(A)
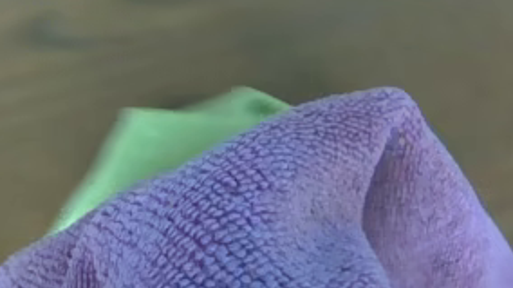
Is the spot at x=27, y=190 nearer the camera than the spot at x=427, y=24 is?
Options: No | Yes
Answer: Yes
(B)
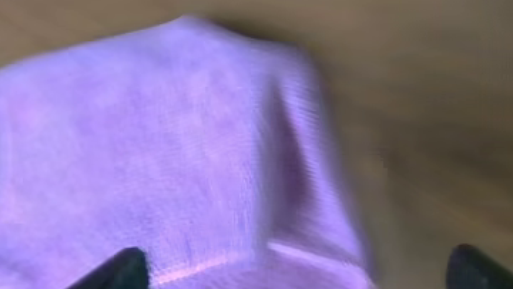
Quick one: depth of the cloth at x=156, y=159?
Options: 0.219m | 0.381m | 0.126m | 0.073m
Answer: 0.219m
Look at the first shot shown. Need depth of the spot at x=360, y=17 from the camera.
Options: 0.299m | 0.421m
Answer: 0.421m
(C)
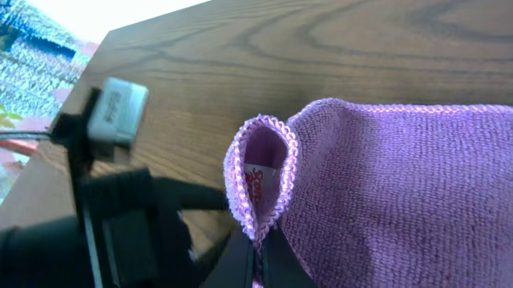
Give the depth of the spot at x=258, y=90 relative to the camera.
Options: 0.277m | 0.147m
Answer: 0.277m
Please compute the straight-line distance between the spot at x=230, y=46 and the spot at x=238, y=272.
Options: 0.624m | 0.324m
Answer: 0.324m
